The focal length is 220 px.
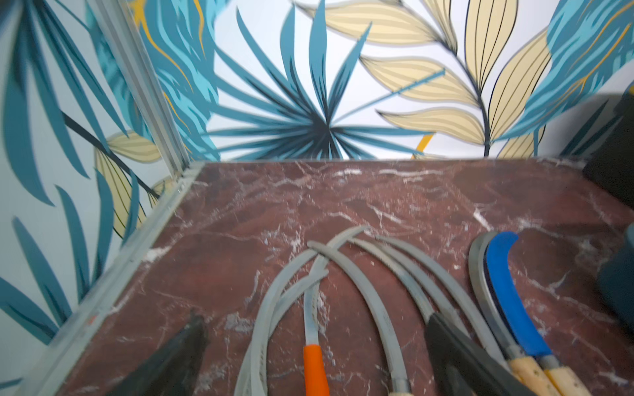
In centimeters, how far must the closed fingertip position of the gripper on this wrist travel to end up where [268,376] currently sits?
14.2

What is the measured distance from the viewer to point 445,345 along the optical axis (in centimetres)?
8.1

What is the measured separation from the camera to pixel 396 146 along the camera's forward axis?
47.3 cm

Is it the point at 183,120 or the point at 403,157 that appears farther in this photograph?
the point at 403,157

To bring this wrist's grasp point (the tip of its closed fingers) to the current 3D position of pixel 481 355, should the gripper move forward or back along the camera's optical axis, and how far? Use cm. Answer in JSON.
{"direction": "back", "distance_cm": 2.5}

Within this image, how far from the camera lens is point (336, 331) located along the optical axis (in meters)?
0.219

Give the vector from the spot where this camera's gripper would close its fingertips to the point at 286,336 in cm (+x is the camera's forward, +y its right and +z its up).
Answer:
(12.0, -2.9, -7.5)

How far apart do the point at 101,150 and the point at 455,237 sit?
1.689ft

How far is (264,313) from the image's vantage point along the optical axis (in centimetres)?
22.8

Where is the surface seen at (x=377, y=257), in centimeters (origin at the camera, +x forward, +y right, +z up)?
(28.0, 7.6, -7.0)

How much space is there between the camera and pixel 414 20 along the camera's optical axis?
0.354m

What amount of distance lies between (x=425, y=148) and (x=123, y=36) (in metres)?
0.562

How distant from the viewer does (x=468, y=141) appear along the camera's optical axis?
0.471m

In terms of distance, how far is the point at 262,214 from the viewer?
1.106ft

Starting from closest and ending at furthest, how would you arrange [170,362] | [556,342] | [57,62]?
[170,362], [556,342], [57,62]

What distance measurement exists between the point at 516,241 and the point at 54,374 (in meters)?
0.519

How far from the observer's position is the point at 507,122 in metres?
0.450

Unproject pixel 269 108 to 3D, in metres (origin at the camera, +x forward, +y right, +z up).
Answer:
(0.425, -0.090, 0.160)

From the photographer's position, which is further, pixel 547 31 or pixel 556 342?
pixel 547 31

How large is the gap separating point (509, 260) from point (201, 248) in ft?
1.283

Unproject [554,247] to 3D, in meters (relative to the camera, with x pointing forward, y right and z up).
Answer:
(0.290, 0.311, -0.061)

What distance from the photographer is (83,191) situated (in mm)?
294

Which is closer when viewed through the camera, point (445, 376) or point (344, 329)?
point (445, 376)

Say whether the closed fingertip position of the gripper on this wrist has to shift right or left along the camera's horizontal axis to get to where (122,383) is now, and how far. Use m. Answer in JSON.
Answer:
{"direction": "left", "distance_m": 0.054}

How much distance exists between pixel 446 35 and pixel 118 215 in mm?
592

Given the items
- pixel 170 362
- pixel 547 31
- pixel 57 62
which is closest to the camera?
pixel 170 362

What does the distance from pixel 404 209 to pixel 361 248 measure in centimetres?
10.3
